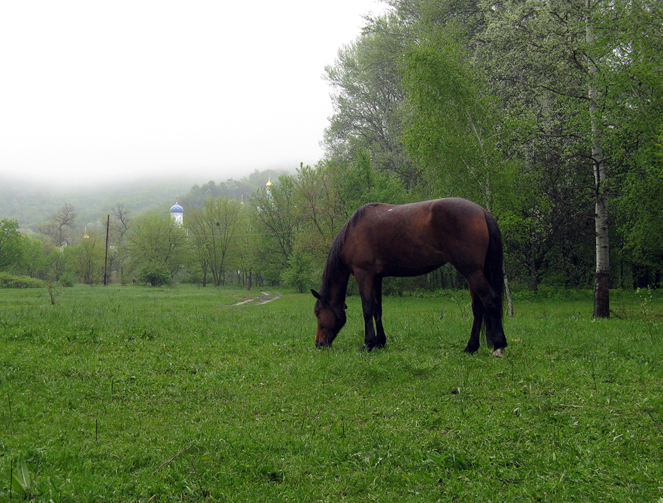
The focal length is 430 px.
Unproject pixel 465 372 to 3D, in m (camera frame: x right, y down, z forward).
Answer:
(1.76, 1.60, 5.71)

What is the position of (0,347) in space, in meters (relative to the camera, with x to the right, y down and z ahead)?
(-5.33, 1.54, 6.96)

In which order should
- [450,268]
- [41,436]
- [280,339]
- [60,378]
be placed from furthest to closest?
1. [450,268]
2. [280,339]
3. [60,378]
4. [41,436]

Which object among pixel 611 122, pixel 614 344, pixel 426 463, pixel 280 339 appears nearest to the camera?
pixel 426 463

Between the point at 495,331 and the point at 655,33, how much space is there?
12.1 meters

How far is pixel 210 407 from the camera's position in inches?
189

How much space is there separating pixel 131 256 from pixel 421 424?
221 feet

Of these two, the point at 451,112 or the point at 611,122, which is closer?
the point at 611,122

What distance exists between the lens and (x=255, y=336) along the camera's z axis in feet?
29.4

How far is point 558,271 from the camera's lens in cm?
2706

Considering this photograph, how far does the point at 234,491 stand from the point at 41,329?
285 inches

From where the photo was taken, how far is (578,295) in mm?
23375

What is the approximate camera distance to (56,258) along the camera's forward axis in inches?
2717

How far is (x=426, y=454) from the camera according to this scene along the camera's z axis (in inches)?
132

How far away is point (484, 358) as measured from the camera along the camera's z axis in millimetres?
6492

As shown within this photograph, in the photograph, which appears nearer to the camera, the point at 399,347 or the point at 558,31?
the point at 399,347

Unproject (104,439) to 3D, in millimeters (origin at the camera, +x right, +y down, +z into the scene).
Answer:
(-2021, 1673, 3854)

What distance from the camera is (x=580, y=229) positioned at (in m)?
24.1

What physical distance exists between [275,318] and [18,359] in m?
7.56

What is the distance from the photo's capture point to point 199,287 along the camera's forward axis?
52875 mm

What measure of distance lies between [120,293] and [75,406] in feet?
102

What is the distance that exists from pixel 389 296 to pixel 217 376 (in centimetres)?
2515
